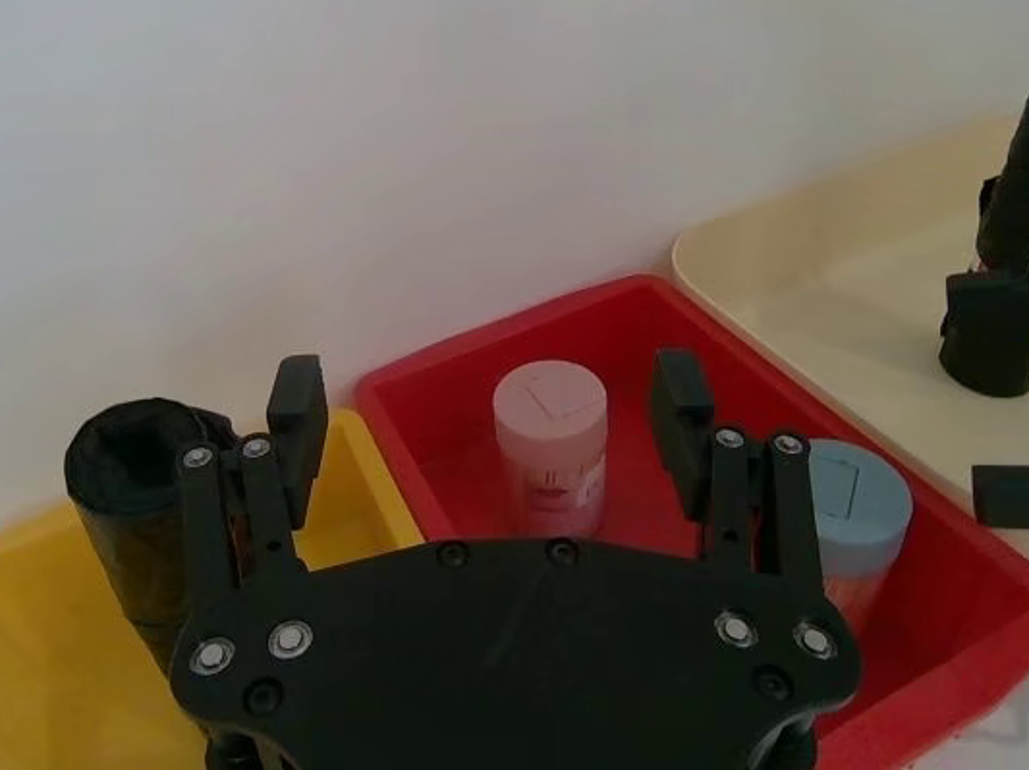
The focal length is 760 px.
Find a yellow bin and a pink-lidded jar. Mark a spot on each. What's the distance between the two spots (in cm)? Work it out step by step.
Yellow bin: pixel (49, 686), depth ≈ 32.9 cm
Pink-lidded jar: pixel (551, 406), depth ≈ 33.5 cm
Difference across the image ≈ 25.2 cm
Depth difference = 33.5 - 32.9 = 0.6 cm
Total distance = √(difference across the image² + depth difference²) = √(25.2² + 0.6²) = 25.2 cm
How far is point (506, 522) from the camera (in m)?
0.387
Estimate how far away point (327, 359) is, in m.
0.361
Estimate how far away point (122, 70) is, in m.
0.261
